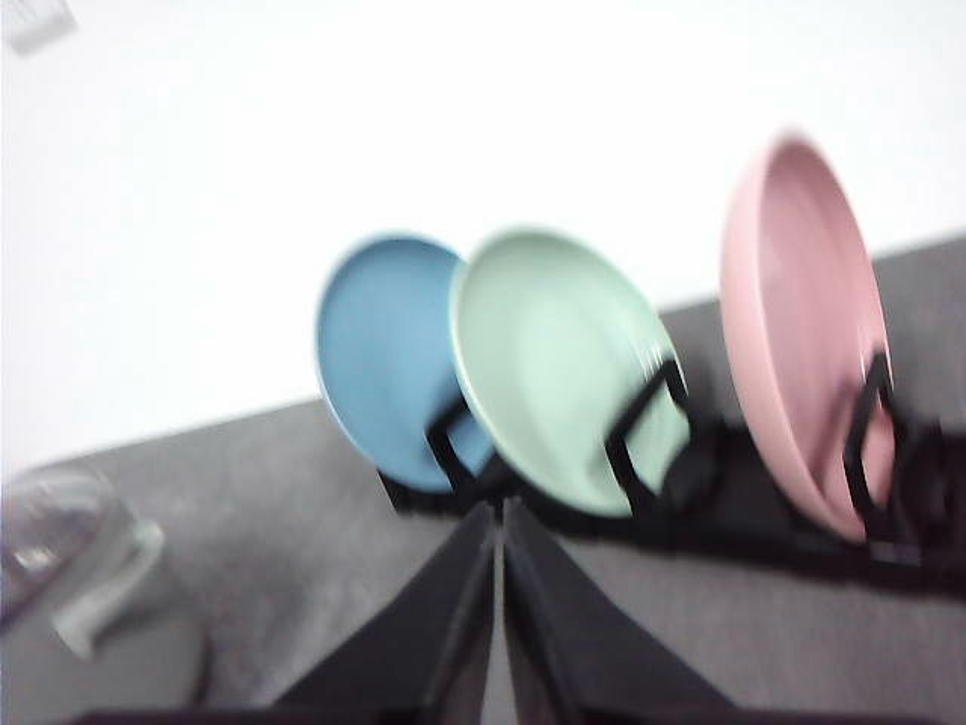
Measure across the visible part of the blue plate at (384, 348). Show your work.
Real size ≈ 18.3 cm
Opposite edges: (387, 473), (390, 237)
Size in pixels = √((390 - 387)² + (473 - 237)²) = 236 px
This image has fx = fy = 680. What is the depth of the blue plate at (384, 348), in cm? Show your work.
Depth = focal length × real size / size in pixels = 680 × 18.3 / 236 = 52.7 cm
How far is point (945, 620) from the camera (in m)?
0.312
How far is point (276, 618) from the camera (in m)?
0.479
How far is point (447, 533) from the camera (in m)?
0.504
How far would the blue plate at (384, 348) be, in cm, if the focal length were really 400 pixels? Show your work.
Depth = focal length × real size / size in pixels = 400 × 18.3 / 236 = 31.0 cm
